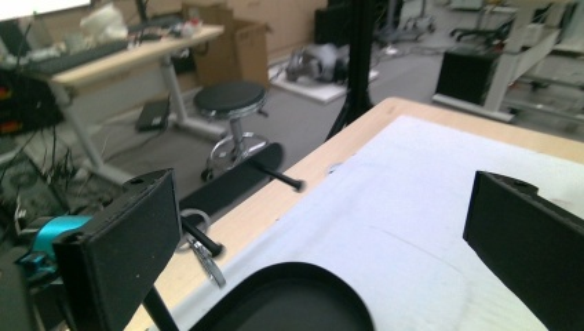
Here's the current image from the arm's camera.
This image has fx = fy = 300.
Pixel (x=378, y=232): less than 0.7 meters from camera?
yes
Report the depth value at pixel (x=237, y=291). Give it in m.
about 0.316 meters
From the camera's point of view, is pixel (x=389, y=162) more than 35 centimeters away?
yes
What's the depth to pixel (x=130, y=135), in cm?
about 200.1 centimeters
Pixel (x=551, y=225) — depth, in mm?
about 65 millimeters
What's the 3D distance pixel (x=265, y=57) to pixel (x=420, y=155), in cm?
about 190.5 centimeters
